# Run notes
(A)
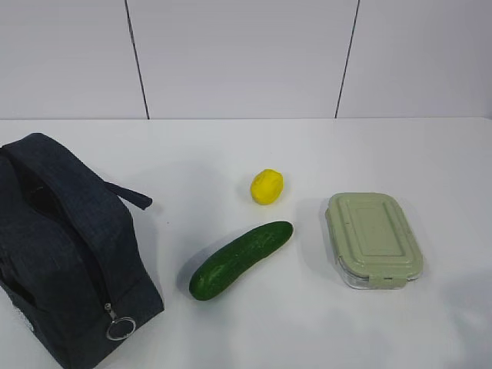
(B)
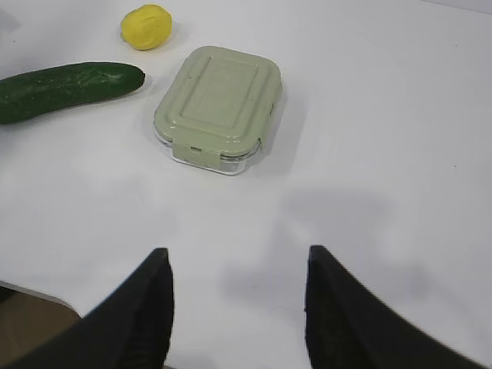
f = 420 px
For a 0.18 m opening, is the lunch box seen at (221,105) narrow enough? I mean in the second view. Yes.
